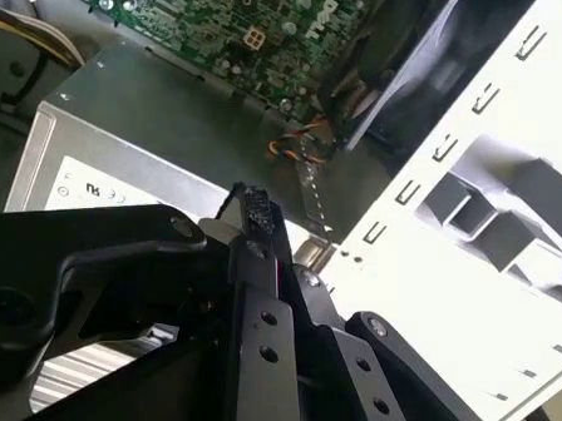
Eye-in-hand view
I'd like to know which is nearer the camera: the point at 107,397 or the point at 315,45. Reply in plain English. The point at 107,397, I think.
Depth of the point at 381,335 from the viewer? Reply in plain English. It's 11.2 cm away.
I want to know how far the point at 326,142 is from the camera. Reply in plain English. Depth: 31.4 cm.
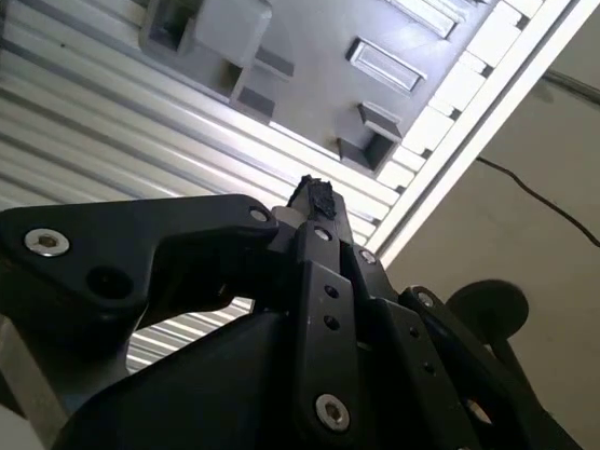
I'd like to know which is nearer the camera: the point at 158,345 or the point at 153,145. Reply in plain English. The point at 153,145, I think.
Depth of the point at 76,172 from the viewer? Reply in plain English. It's 38.0 cm away.
I want to know how far the point at 147,281 is from the camera. Reply in plain English. Depth: 7.3 cm.
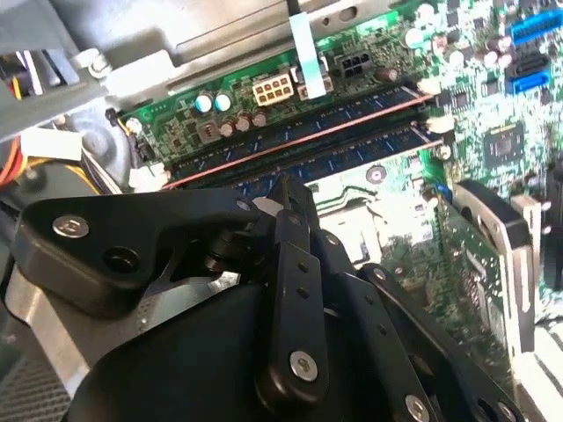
I'd like to know which is nearer the camera: the point at 142,68 or the point at 540,240. Reply in plain English. The point at 142,68, I think.
Depth of the point at 493,276 from the viewer? Reply in plain English. It's 15.9 cm away.
I want to know how far the point at 199,191 is from the camera. Reply in plain English. Depth: 10.4 cm.
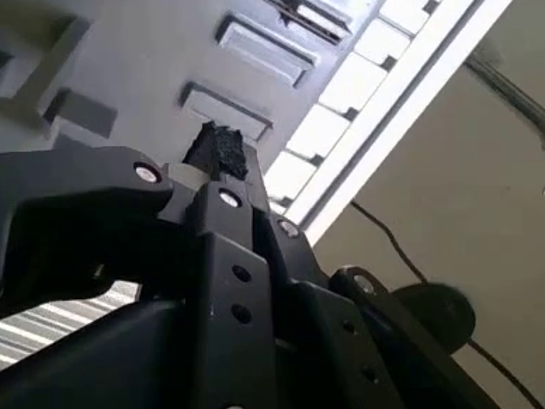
I'd like to know which is nearer the camera: the point at 165,110 or the point at 519,196. Reply in plain English. The point at 165,110, I think.
Depth of the point at 368,390 from the viewer? Reply in plain English. It's 8.2 cm away.
I want to know how far the point at 483,398 is from the camera. Reply in plain English. Depth: 10.1 cm.
